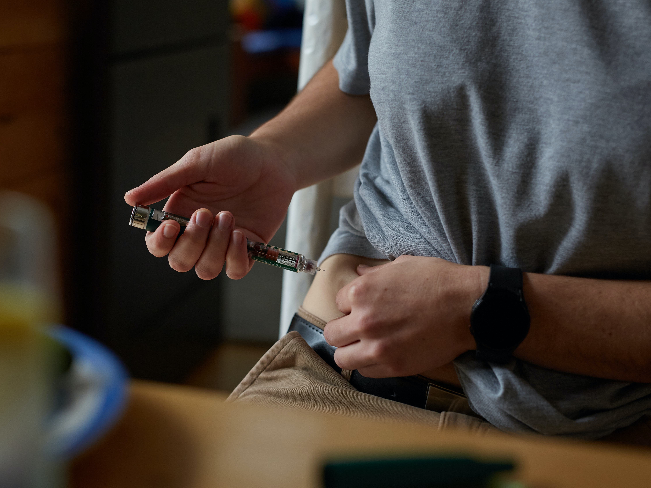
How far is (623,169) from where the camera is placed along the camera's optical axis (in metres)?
0.62

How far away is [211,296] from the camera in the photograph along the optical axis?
7.45 ft

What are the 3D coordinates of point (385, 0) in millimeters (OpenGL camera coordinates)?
(61, 246, -734)

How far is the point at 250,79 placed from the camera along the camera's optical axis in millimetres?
5246

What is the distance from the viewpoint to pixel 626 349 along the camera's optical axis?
63 centimetres

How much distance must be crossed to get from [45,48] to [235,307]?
1286 mm

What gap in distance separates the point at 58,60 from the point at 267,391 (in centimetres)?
115

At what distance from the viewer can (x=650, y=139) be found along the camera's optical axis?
23.7 inches

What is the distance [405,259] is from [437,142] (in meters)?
0.12

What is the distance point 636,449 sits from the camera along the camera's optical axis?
0.66m

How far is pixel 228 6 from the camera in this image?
216cm

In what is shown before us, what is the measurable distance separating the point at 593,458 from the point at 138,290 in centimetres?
162

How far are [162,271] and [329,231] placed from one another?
3.41ft

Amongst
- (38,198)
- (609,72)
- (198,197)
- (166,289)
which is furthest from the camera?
(166,289)

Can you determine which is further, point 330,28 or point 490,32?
point 330,28

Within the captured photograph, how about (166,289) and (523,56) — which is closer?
(523,56)

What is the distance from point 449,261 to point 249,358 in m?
1.60

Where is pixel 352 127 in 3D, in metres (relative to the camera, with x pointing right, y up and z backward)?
(0.03, 0.14, -0.89)

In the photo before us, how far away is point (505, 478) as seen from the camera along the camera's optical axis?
30 cm

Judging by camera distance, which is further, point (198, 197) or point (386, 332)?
point (198, 197)

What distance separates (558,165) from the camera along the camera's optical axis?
0.63 m

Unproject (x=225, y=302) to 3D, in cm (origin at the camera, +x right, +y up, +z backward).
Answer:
(-35, -20, -250)

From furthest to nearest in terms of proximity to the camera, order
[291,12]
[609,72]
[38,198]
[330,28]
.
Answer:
[291,12] > [38,198] > [330,28] > [609,72]
